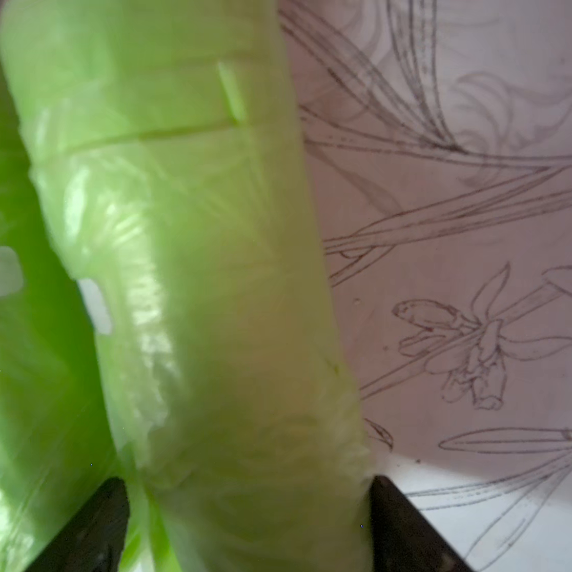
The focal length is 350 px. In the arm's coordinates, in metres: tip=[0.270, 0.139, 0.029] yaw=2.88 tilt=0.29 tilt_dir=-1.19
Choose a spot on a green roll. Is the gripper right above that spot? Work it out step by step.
Green roll: at (152, 90)
Spot straight below the gripper: (246, 498)
Gap right in the image ≈ -0.013 m
Gap up in the image ≈ 0.090 m
Image right, in the arm's axes = (cos(yaw), sin(yaw)) = (cos(2.88), sin(2.88)) = (-0.966, 0.259)
Image up, in the arm's axes = (-sin(yaw), cos(yaw)) = (-0.259, -0.966)
Move = gap right · image right + gap up · image up = -0.013 · (-0.966, 0.259) + 0.090 · (-0.259, -0.966) = (-0.011, -0.090) m
Goal = tip + move = (0.270, 0.139) + (-0.011, -0.090) = (0.259, 0.049) m
Distance to move = √((-0.011)² + (-0.090)²) = 0.091 m
Lined up (within 0.02 m)? 0.091 ≥ 0.02, so no
